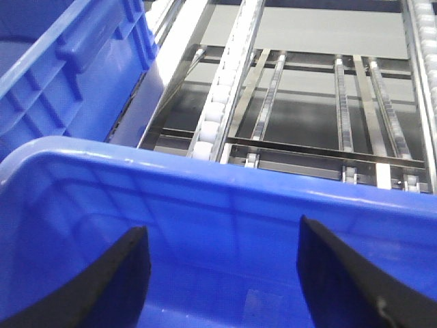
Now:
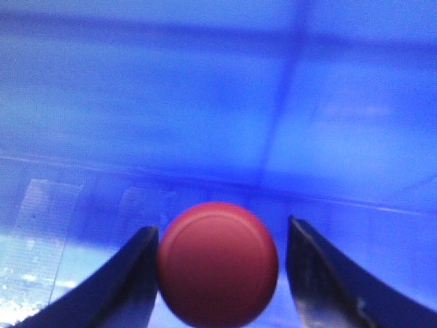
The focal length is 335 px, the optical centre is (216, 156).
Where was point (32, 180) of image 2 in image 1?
[249, 289]
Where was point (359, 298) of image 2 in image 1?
on the gripper
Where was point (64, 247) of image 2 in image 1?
out of view
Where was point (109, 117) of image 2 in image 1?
hidden
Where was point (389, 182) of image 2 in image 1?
out of view
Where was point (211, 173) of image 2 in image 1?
hidden
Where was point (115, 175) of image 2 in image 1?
hidden
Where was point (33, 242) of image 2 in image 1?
out of view
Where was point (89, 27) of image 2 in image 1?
[390, 241]
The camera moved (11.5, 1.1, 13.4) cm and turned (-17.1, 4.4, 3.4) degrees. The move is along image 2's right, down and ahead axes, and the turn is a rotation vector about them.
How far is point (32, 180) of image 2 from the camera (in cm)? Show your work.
Match in image 1: (249, 289)
Lens distortion: small
Without the rotation = (249, 289) rotated by (17.1, -4.4, -3.4) degrees = (226, 181)
Disparity in x = 226 - 32 = 194 px
Pixels from centre = 226 - 216 = 10 px
Depth = (focal length · move right - pixels from centre · move ahead) / disparity = (335 · 11.5 - 10 · 13.4) / 194 = (3852.5 - 134) / 194 = 3718.5 / 194 = 19.2 cm
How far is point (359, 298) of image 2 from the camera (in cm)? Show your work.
Match in image 1: it moves with the camera, so can't triangulate
Depth by eye ≈ 6.9 cm
